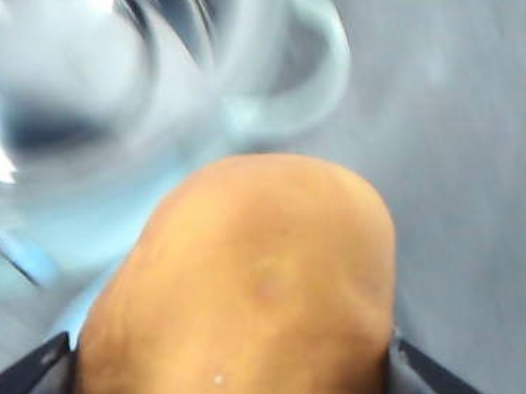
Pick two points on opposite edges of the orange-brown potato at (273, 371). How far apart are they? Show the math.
Physical size ~ 5.5 cm
Edge pixels: (80, 347), (382, 386)
Apparent size = sqrt((382 - 80)**2 + (386 - 347)**2) = 305 px
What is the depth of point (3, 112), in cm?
35.3
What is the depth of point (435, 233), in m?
0.387
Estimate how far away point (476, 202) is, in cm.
39.5
